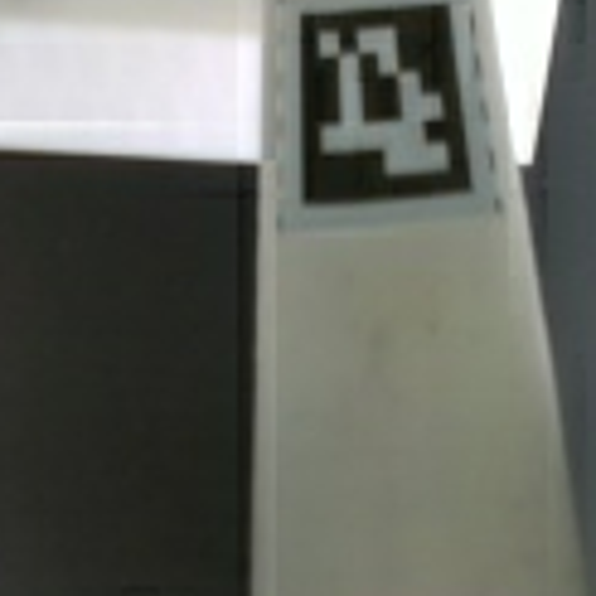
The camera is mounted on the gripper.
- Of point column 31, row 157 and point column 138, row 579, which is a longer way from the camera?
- point column 138, row 579
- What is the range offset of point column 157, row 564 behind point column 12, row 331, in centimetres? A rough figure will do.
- 4 cm
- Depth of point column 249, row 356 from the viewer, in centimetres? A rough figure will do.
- 25 cm
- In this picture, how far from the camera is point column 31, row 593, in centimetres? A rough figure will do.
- 31 cm
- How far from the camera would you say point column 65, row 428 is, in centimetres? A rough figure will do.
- 27 cm
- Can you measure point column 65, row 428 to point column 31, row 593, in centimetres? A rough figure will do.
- 6 cm
